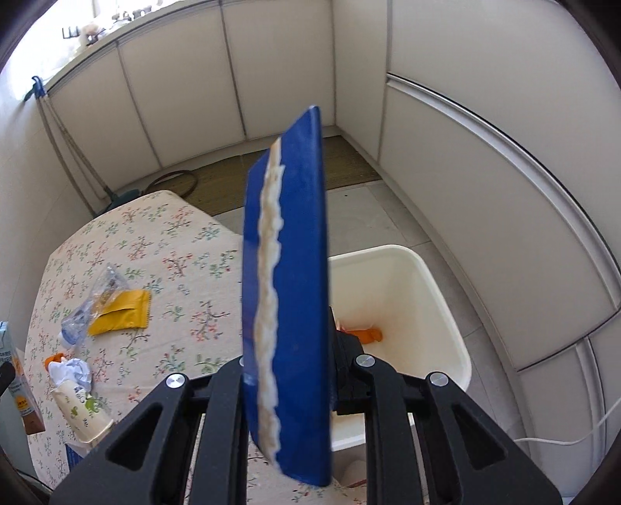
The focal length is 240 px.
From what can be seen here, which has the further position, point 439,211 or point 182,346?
point 439,211

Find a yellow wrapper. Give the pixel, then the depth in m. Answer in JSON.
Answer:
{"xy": [124, 315], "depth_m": 0.263}

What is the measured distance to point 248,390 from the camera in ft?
0.214

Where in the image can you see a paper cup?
[83,407]

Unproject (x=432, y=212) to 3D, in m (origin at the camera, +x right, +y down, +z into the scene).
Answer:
(0.323, -0.113, 0.541)

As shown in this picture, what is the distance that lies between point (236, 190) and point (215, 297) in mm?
651

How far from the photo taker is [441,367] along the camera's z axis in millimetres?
258

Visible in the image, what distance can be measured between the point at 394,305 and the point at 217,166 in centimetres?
93.9

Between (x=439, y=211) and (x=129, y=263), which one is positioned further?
(x=439, y=211)

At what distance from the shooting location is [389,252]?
31.5cm

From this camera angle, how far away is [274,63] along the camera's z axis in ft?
2.232

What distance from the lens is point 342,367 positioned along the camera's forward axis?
77mm

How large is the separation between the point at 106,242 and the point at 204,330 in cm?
32.4

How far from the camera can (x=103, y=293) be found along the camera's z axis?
25.6cm

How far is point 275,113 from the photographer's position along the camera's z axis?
858 mm

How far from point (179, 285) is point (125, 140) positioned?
864 millimetres

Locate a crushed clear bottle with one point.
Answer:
[83, 310]

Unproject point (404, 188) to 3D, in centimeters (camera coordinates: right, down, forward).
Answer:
(28.8, -19.8, 63.7)

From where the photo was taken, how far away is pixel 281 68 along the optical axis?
27.78 inches

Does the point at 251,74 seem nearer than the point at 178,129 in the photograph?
Yes
